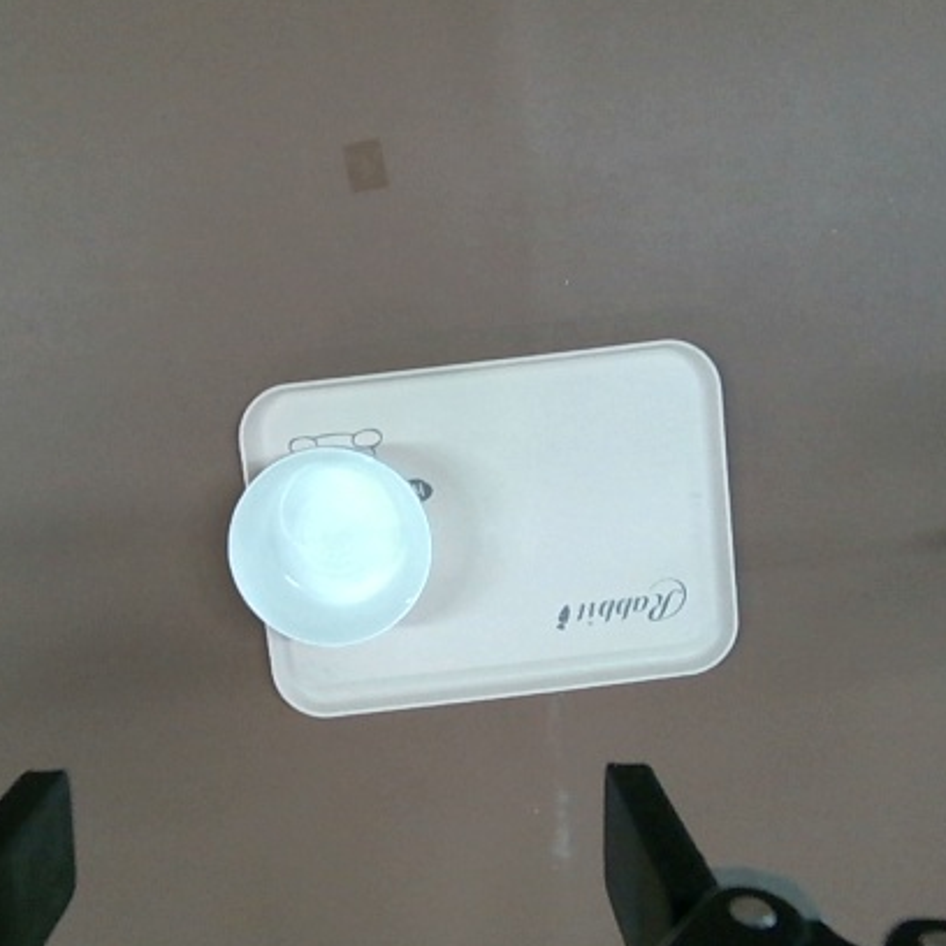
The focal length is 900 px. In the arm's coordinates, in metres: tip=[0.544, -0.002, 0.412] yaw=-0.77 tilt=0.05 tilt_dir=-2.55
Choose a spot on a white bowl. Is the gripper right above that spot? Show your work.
White bowl: at (328, 539)
Where the gripper would land: (388, 464)
Error right in the picture ≈ -0.040 m
Error up in the picture ≈ -0.052 m
Picture right, in the arm's axes = (cos(yaw), sin(yaw)) = (cos(-0.77), sin(-0.77)) = (0.718, -0.696)
Picture up, in the arm's axes = (-sin(yaw), cos(yaw)) = (0.696, 0.718)
Move = error right × picture right + error up × picture up = -0.040 × (0.718, -0.696) + (-0.052) × (0.696, 0.718) = (-0.065, -0.009) m
Goal = tip + move = (0.544, -0.002) + (-0.065, -0.009) = (0.479, -0.011) m
Distance to move = √((-0.065)² + (-0.009)²) = 0.066 m
Lined up (within 0.02 m)? 0.066 ≥ 0.02, so no
